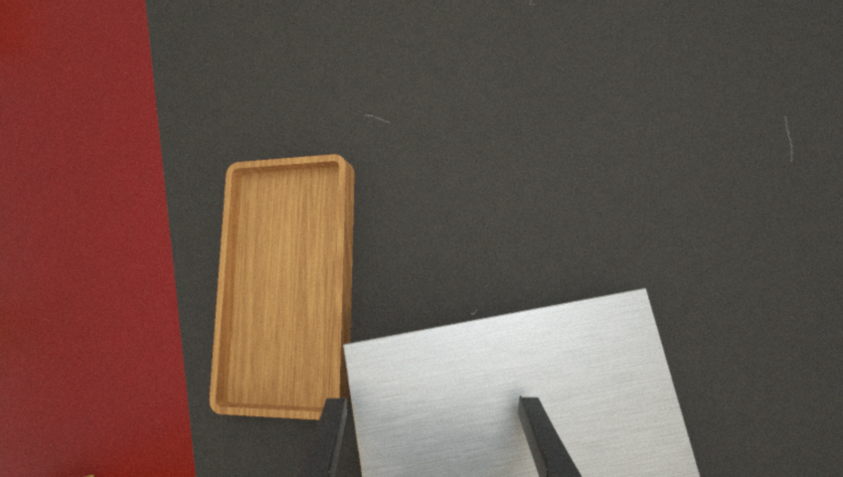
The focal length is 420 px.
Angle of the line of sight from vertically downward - 15 degrees
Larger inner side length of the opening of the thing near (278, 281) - 0.123 meters
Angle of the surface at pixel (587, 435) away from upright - 80 degrees
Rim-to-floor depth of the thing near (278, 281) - 0.009 meters
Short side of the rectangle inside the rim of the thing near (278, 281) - 0.062 meters
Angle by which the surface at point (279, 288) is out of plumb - 90 degrees
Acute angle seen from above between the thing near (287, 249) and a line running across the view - 90 degrees
